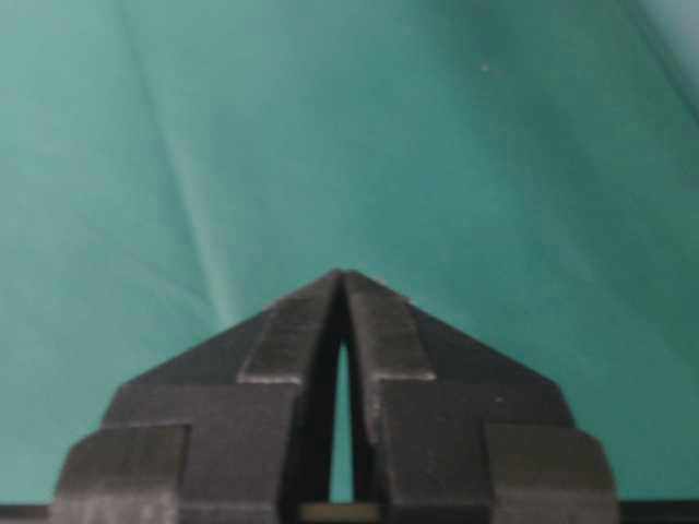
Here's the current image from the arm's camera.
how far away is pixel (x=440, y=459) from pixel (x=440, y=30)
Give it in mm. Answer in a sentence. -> That's roughly 271 mm.
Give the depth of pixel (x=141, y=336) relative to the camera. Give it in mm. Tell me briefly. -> 229 mm, roughly.
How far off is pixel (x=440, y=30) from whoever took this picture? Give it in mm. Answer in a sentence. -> It's roughly 309 mm from the lens.
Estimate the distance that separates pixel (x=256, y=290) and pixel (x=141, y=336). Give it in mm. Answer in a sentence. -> My estimate is 40 mm.
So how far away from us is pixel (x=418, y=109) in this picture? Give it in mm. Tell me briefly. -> 288 mm, roughly.
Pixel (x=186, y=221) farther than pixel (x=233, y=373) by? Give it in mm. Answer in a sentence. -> It's 164 mm deeper.
